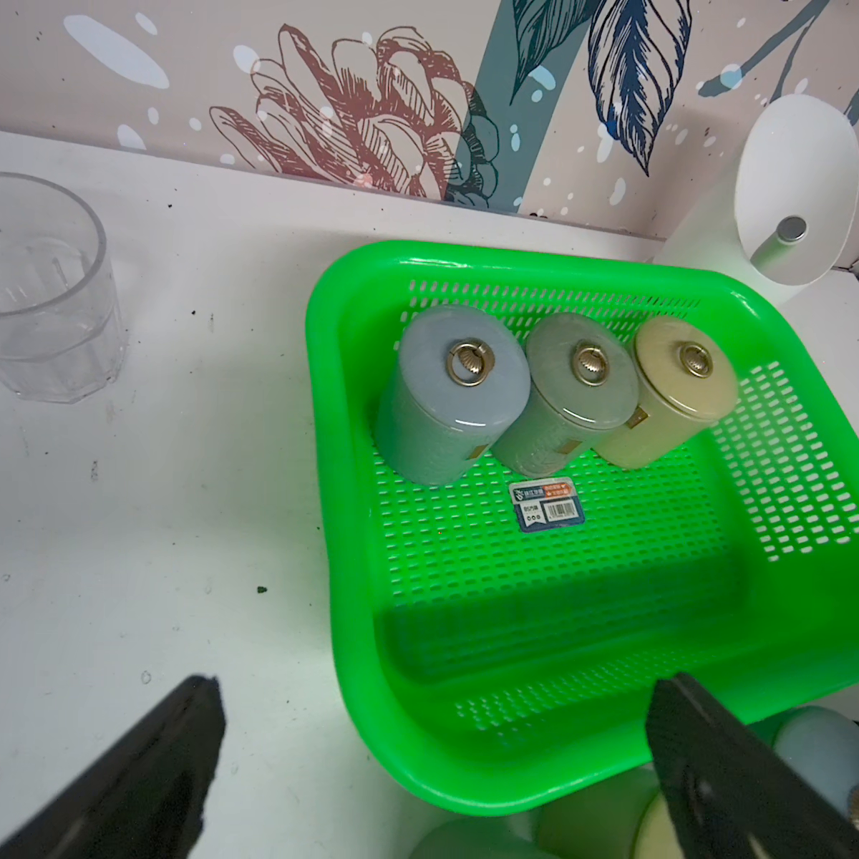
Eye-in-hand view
1. Imagine arms parked at each side of the frame. Which arm, left or right, would need to stretch more to reach the bright green basket @ (x=741, y=568)?
Left.
2. If the bright green basket @ (x=741, y=568) slid sideways at a constant speed, which way, right or left, would get it out of the photo sooner?
Right.
